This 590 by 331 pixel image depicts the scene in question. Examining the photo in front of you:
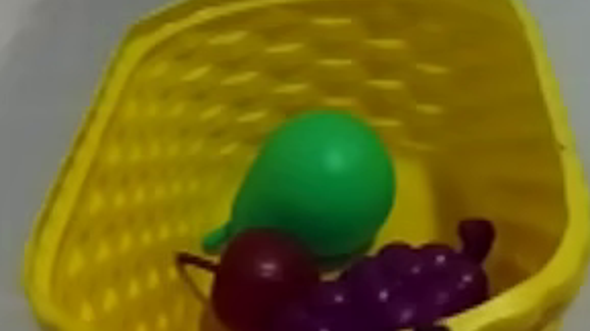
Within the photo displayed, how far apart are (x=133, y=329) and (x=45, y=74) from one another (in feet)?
1.088

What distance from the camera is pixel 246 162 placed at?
0.412 m

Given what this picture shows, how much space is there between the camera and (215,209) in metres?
0.401

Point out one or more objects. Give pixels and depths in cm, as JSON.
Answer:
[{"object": "small red fruit", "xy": [258, 274], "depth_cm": 32.1}, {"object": "basket", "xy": [127, 172], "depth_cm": 33.8}, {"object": "green pear", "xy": [311, 178], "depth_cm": 34.5}]

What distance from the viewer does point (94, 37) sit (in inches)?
24.26

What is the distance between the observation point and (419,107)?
398 millimetres

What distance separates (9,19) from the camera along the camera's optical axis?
636 mm

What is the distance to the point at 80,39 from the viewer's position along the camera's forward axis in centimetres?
62.0

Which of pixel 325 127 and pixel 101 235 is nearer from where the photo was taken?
pixel 101 235

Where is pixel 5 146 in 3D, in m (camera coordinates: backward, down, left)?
(-0.520, -0.013, 0.200)

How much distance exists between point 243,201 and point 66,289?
0.377 ft

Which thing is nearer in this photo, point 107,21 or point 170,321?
point 170,321

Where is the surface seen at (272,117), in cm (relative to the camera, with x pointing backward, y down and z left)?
(-40.9, -2.5, 1.2)

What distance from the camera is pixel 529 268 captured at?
297 millimetres

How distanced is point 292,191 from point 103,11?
14.65 inches

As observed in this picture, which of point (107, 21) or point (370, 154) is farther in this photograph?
point (107, 21)

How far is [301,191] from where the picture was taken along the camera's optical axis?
345 mm

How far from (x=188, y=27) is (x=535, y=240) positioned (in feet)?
0.629
